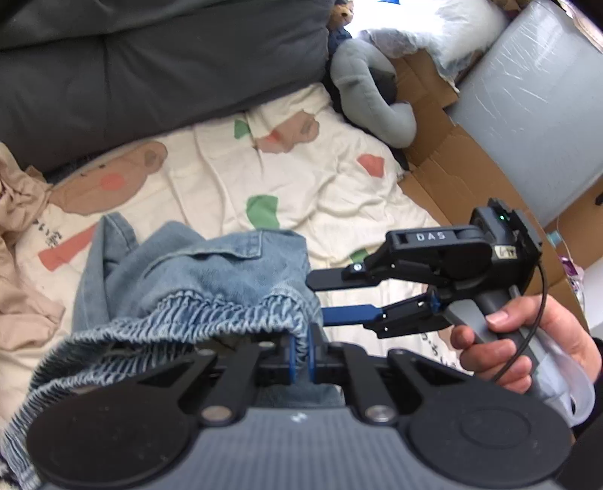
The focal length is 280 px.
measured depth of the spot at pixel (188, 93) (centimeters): 36.2
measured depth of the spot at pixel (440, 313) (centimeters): 20.9
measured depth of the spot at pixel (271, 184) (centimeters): 42.3
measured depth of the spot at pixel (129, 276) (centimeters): 24.5
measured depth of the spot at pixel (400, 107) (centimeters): 58.1
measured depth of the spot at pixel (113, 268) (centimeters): 25.3
